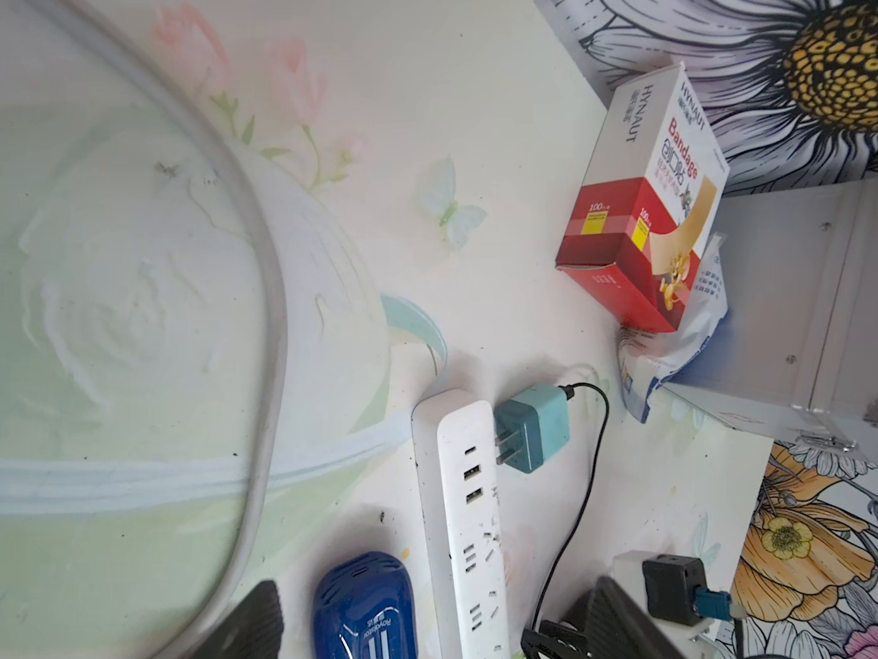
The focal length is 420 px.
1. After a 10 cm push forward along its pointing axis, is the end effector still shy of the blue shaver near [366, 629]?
no
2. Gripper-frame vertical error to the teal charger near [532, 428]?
down: 0.064 m
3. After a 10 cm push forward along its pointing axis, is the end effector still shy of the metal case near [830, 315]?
yes
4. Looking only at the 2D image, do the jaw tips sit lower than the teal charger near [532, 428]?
yes
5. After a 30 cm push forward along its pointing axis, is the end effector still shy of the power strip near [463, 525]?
no
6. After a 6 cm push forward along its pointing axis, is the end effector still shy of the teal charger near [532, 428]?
yes
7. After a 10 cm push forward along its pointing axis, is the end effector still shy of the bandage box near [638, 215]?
yes
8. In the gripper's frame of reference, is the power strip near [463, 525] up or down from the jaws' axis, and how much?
down: 0.097 m
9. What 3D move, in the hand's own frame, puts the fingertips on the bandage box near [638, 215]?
right: 0.124 m; up: 0.047 m; forward: 0.213 m
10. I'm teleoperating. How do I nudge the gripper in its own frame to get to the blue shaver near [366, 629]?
left: 0.035 m; down: 0.110 m; forward: 0.067 m
